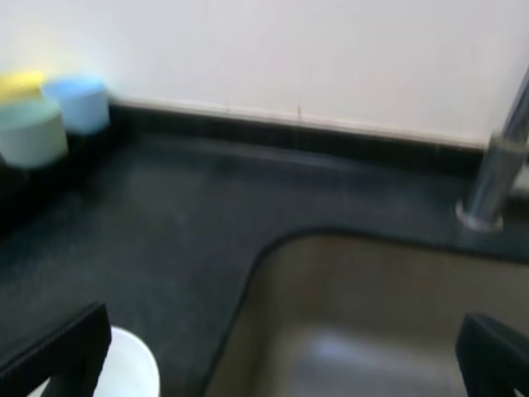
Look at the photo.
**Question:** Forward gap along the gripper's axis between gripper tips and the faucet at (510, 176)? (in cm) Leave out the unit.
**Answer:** 24.1

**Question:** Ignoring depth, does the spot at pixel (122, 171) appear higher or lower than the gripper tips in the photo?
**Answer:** higher

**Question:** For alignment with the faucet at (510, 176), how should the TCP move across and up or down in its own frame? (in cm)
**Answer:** right: 20.7, then down: 6.6

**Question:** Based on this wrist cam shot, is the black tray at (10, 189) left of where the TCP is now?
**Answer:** yes

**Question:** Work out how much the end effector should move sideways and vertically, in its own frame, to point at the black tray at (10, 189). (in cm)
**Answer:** left: 27.0, then down: 7.8

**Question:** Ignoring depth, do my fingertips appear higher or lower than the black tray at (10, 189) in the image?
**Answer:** lower

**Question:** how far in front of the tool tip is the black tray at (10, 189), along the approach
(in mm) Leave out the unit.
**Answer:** 230

